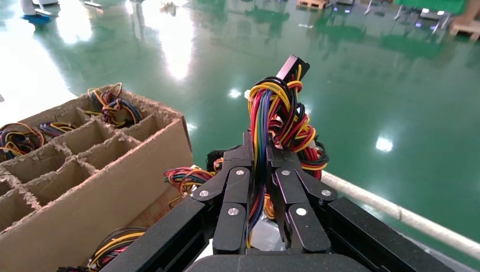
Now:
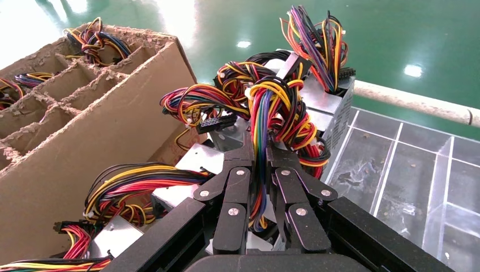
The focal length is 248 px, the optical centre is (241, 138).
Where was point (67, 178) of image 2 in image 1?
[73, 226]
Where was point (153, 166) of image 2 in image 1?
hidden
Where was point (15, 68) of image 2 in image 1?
[41, 117]
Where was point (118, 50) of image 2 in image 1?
[132, 115]
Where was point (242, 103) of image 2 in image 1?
hidden
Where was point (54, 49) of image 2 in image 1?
[76, 103]
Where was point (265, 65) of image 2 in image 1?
hidden
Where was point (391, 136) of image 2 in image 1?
hidden
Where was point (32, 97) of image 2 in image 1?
[52, 146]
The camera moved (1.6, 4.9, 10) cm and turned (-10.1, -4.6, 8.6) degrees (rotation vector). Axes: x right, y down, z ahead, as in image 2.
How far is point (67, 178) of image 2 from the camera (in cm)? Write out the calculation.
In image 1: (73, 226)
Lens distortion: small
Corrected for the turn = (73, 226) rotated by (10.1, 4.6, -8.6) degrees = (118, 197)
Parallax in x = 118 - 67 = 51 px
Pixels from centre = 118 - 241 = -123 px
Depth = (focal length * move right - pixels from centre * move ahead) / parallax = (248 * 1.6 - (-123) * 10) / 51 = (396.8 - (-1230)) / 51 = 1626.8 / 51 = 31.9 cm
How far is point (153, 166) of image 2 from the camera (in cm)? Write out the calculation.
In image 1: hidden, so can't triangulate
Depth: about 25.2 cm
